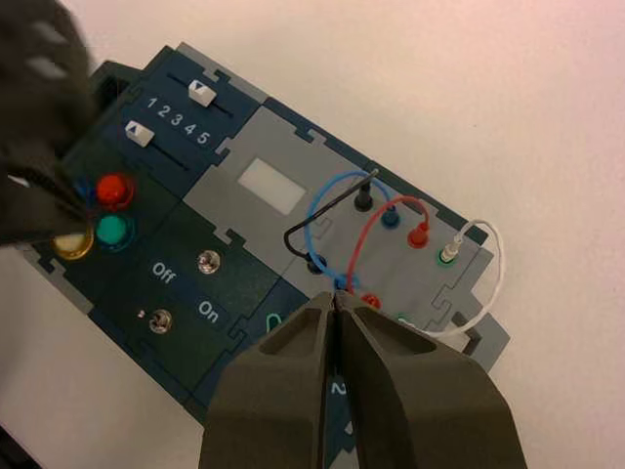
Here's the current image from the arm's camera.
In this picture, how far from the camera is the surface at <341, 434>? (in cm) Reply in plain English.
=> From where the picture was taken, the surface at <341, 434> is about 26.4 cm away.
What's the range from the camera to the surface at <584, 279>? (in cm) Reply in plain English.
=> The surface at <584, 279> lies at roughly 35.5 cm from the camera.
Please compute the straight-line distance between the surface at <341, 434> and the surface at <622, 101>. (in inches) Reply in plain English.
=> The surface at <622, 101> lies at a distance from the surface at <341, 434> of about 15.7 in.
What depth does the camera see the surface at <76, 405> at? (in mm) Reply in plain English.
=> The range from the camera to the surface at <76, 405> is 373 mm.
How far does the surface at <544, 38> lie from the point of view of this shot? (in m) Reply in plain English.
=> Relative to the camera, the surface at <544, 38> sits at a depth of 0.420 m.
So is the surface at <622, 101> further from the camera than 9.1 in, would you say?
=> yes
